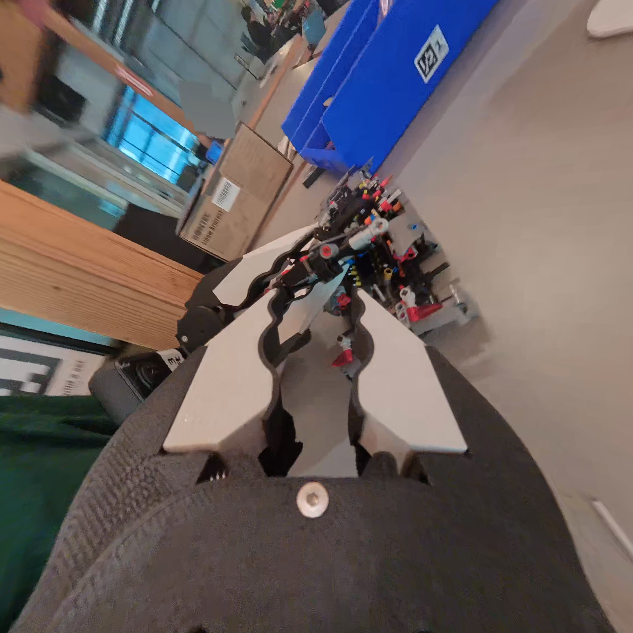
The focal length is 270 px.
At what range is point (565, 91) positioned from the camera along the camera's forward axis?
0.208 m

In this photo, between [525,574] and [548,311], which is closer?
[525,574]

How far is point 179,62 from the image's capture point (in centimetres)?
464.4

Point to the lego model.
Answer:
[373,253]

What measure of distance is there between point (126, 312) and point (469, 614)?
713 millimetres

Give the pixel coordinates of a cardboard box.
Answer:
(239,195)

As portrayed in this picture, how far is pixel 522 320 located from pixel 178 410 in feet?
0.656

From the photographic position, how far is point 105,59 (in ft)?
11.246

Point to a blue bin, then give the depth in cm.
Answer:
[376, 103], 32.0 cm

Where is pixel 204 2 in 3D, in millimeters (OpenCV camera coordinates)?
(-1847, -5168, 4370)

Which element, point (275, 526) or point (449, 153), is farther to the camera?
point (449, 153)

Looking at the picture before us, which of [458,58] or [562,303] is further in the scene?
[458,58]

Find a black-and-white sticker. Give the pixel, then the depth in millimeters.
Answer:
(431, 54), 314 millimeters

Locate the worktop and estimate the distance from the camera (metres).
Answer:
(530, 239), 0.187 metres

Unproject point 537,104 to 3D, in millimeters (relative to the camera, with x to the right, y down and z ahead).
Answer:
(185, -178, 222)

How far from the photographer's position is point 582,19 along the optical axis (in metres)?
0.220

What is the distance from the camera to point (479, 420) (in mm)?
68

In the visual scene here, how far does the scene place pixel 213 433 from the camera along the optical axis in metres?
0.065

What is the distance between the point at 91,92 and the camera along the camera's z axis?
4326mm

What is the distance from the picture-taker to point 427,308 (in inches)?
6.66

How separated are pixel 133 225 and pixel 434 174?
1.281 metres

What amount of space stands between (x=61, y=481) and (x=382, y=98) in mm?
493
